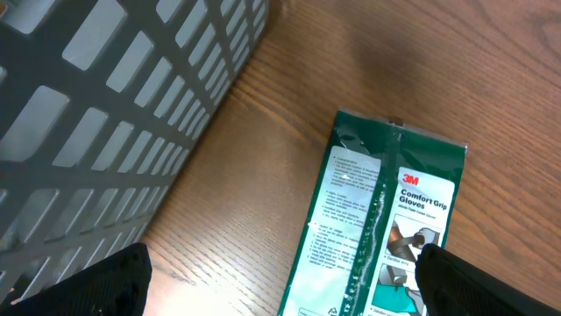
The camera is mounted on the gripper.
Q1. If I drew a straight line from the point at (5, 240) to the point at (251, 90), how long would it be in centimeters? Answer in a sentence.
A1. It comes to 24 cm.

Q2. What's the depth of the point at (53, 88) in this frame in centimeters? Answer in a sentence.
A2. That's 9 cm.

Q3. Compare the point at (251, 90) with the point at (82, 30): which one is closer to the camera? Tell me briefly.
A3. the point at (82, 30)

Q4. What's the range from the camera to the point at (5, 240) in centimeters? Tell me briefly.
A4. 11 cm from the camera.

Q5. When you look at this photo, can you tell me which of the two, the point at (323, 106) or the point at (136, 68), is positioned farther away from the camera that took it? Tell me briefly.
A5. the point at (323, 106)

